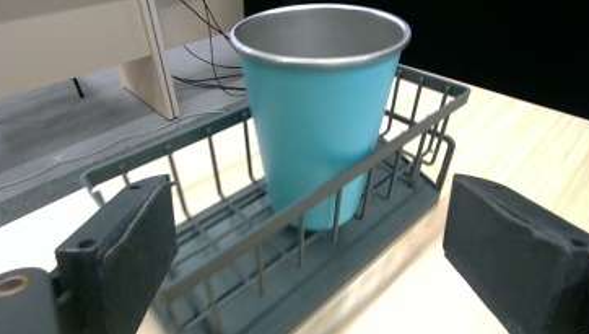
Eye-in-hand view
Could you tell me how far apart the point at (519, 241) and the point at (231, 175) really are? No need to be exact. Don't use digits.
two hundred eighty-five millimetres
depth check: the cup located at (314, 109) vs the point at (231, 175), which is farther
the point at (231, 175)
For this image, determine the depth of the point at (130, 248). No need to be exact. Don't use digits.
seventy-two millimetres
Distance of the point at (61, 98) from the lens? No need to be exact. Don't use digits.
one thousand eight hundred eighty-one millimetres
Depth to the point at (392, 295), please. No need to be exact. Don't use digits.
two hundred thirty-six millimetres
Is the point at (519, 241) or the point at (404, 199) the nearer one?
the point at (519, 241)
